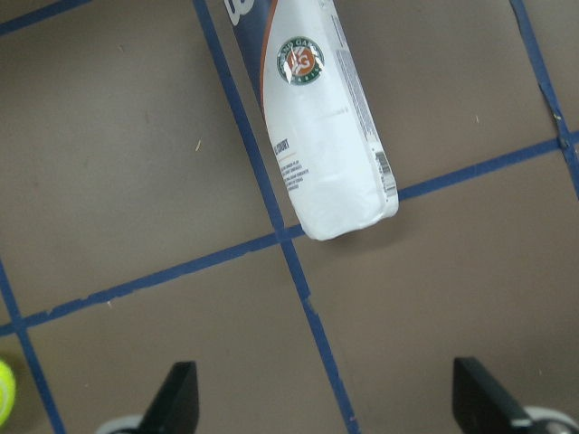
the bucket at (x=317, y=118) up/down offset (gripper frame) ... 11.3 cm up
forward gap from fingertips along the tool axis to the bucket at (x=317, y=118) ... 14.9 cm
